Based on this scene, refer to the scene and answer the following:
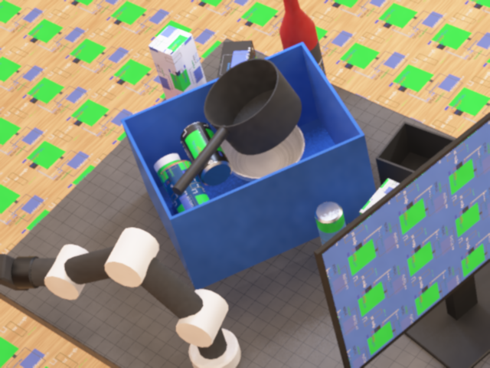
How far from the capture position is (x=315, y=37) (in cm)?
314.1

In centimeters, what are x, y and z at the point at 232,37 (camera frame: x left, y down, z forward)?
(3.9, -45.1, 467.3)

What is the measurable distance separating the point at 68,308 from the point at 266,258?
0.406 meters

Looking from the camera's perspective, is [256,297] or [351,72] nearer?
[256,297]

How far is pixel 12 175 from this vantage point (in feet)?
14.651

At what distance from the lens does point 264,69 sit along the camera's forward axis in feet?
9.886

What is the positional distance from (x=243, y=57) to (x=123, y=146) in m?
0.324

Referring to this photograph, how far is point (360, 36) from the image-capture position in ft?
14.970

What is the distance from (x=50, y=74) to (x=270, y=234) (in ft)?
6.359

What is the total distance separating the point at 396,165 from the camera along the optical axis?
2.974 metres

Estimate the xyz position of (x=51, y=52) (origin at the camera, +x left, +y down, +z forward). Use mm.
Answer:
(610, -414, 4793)

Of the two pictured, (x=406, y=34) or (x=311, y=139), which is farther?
(x=406, y=34)

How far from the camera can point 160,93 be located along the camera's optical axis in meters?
4.573

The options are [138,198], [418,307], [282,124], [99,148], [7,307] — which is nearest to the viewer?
[418,307]

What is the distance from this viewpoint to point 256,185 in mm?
2846

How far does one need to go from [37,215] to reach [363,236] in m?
2.054

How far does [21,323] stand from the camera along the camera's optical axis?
4.091 metres
